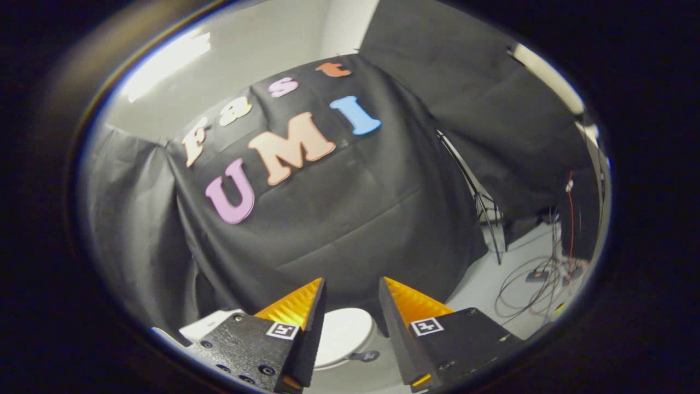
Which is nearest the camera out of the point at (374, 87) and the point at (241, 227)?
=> point at (241, 227)
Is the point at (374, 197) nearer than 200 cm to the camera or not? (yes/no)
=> yes
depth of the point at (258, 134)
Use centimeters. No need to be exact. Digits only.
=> 77
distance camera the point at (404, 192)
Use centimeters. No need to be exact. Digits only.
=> 79
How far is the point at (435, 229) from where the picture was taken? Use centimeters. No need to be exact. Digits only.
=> 80
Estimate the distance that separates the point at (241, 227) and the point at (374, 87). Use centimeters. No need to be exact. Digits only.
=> 120
